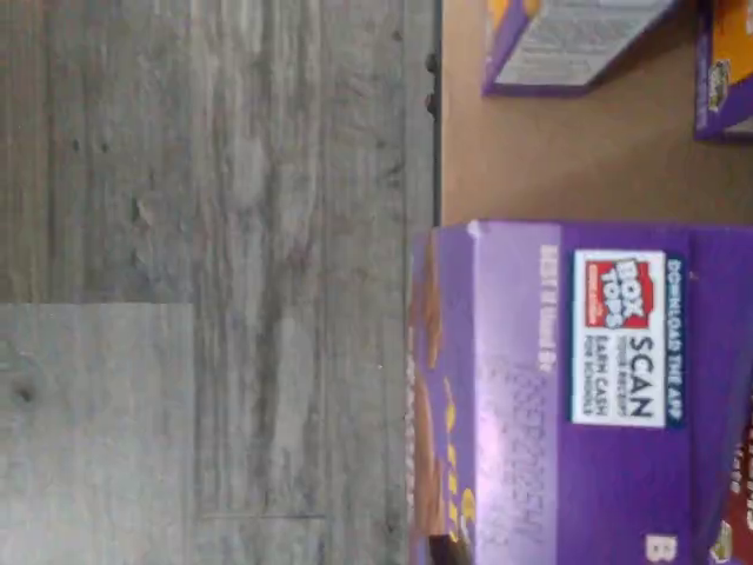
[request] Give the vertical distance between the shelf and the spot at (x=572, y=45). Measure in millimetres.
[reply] It's 75 mm up.
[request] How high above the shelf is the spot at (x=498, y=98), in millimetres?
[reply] Its height is 0 mm.
